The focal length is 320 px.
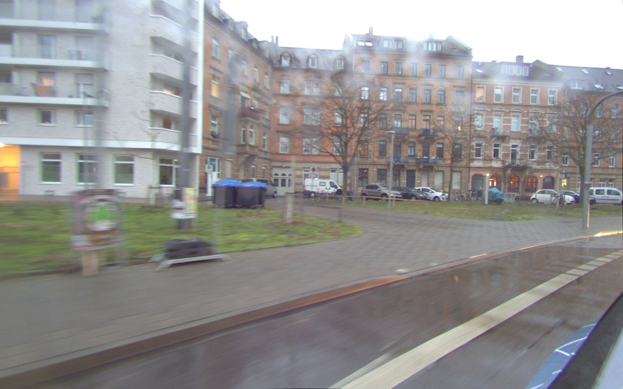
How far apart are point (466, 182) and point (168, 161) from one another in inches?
1440

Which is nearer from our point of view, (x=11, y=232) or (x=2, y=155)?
(x=11, y=232)

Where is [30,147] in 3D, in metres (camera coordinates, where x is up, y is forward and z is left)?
(3.32, 25.24, 21.73)

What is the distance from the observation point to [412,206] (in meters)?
22.8

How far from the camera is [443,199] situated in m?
29.4

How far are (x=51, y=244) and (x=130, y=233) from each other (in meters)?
1.84

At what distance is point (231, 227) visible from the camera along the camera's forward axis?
10.2 m

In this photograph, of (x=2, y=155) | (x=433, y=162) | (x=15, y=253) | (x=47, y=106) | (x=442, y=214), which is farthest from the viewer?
(x=433, y=162)

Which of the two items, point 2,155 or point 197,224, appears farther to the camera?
point 2,155

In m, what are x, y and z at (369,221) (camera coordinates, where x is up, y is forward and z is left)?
(-1.19, 12.98, -2.52)

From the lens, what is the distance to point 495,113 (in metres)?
43.0

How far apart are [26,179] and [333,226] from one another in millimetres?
27134

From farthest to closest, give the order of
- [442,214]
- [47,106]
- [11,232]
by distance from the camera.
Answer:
[47,106] > [442,214] > [11,232]

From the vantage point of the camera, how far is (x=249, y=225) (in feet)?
34.7

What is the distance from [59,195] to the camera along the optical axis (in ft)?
82.5

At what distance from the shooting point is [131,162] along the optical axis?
84.9ft

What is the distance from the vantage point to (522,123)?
4347 centimetres

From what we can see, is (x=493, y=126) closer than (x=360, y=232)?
No

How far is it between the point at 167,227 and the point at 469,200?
1064 inches

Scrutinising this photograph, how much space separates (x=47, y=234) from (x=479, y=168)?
4595cm

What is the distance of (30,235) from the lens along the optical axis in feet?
25.0

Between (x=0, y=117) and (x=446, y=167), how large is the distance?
151ft

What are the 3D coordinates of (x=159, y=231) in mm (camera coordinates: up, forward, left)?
(-1094, 9062, 4169)
